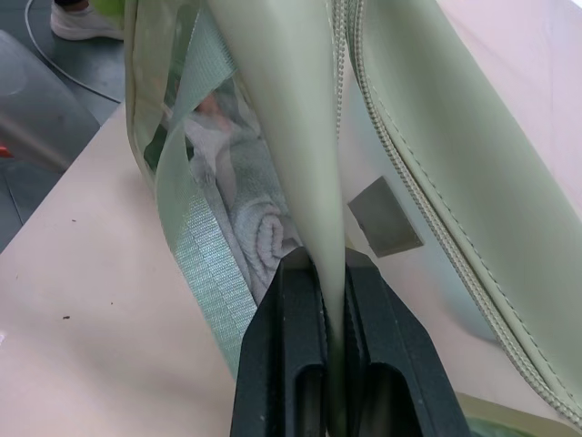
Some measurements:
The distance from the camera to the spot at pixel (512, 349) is 9 cm.
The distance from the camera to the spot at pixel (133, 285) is 19 cm.
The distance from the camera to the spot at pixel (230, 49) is 7 cm.
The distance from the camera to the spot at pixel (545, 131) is 39 cm.
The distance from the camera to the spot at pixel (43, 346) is 17 cm.
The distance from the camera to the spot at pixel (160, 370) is 18 cm.
